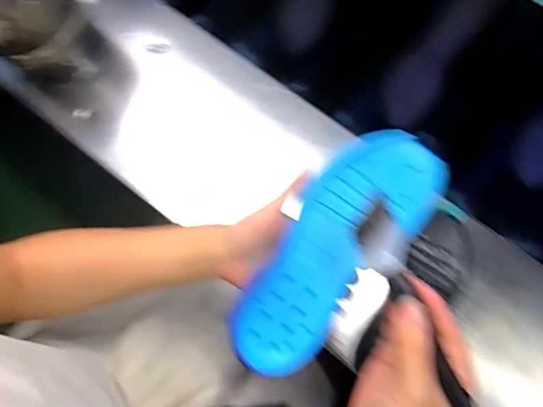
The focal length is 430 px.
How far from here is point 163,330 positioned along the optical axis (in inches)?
17.41

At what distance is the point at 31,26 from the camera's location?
1.799 feet

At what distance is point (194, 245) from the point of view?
37.4 cm

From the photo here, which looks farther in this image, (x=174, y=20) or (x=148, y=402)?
(x=174, y=20)

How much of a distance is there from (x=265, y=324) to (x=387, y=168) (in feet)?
0.544

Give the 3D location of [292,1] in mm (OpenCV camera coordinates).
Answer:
(31, -301, 646)

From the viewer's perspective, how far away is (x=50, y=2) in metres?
0.541

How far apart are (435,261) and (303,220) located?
0.218 meters

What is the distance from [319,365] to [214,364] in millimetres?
155

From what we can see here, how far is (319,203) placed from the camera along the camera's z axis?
36.0 centimetres

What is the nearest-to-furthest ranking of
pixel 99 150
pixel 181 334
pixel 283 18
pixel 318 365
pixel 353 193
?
pixel 353 193
pixel 181 334
pixel 318 365
pixel 99 150
pixel 283 18

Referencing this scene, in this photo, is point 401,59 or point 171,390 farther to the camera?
point 401,59

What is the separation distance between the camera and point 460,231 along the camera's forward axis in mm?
507

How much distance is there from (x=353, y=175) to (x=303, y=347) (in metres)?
0.150

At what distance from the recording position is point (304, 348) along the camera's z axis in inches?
14.21

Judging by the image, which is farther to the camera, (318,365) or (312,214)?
(318,365)

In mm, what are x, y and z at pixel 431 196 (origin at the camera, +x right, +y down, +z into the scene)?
(130, -6, 351)

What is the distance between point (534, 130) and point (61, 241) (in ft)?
1.930

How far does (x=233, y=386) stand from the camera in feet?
1.414

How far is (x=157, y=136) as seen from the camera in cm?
66.1

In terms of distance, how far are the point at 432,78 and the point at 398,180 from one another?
0.322m

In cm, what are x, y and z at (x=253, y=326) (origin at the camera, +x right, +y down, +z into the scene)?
(-1.5, 10.5, 37.0)

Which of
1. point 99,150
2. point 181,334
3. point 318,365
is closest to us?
point 181,334
